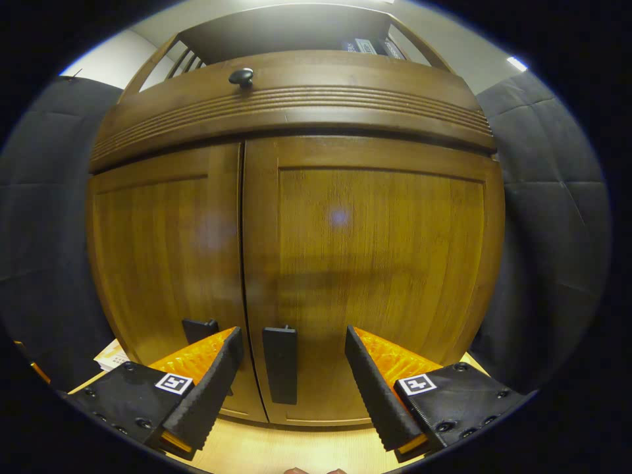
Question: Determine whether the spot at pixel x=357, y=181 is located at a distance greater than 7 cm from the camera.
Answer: Yes

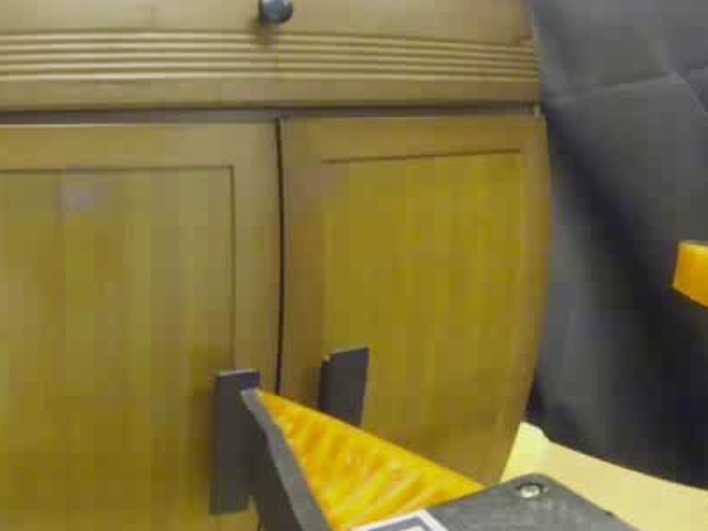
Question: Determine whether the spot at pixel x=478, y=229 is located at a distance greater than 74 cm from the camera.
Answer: No

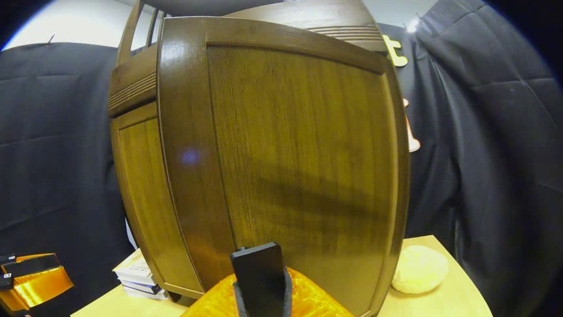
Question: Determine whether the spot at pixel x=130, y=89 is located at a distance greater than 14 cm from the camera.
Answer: Yes

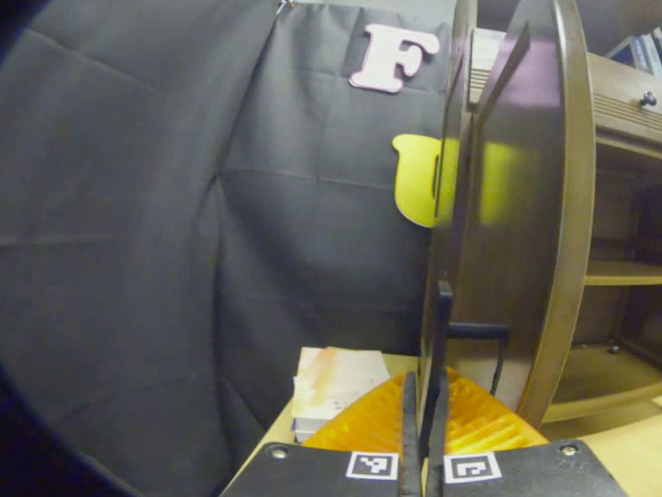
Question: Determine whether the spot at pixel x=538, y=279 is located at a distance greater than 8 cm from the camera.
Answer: Yes

